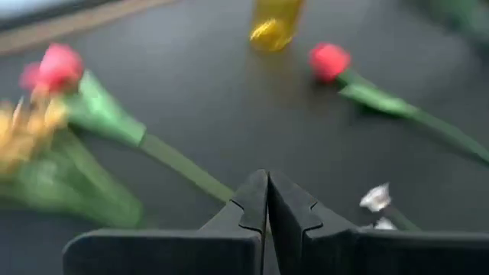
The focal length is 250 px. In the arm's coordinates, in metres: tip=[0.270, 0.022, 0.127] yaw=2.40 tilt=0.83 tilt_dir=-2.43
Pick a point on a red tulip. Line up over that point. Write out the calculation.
Red tulip: at (50, 76)
Spot straight below the gripper: (239, 226)
Offset right in the picture ~ -0.203 m
Offset up in the picture ~ 0.145 m
Picture right, in the arm's axes = (cos(yaw), sin(yaw)) = (cos(2.40), sin(2.40)) = (-0.737, 0.675)
Picture up, in the arm's axes = (-sin(yaw), cos(yaw)) = (-0.675, -0.737)
Move = offset right * picture right + offset up * picture up = -0.203 * (-0.737, 0.675) + 0.145 * (-0.675, -0.737) = (0.052, -0.244) m
Target = tip + move = (0.270, 0.022) + (0.052, -0.244) = (0.322, -0.222) m
Length of the move = sqrt(0.052**2 + (-0.244)**2) = 0.249 m
Lined up before the move (within 0.02 m)? 0.249 >= 0.02, so no
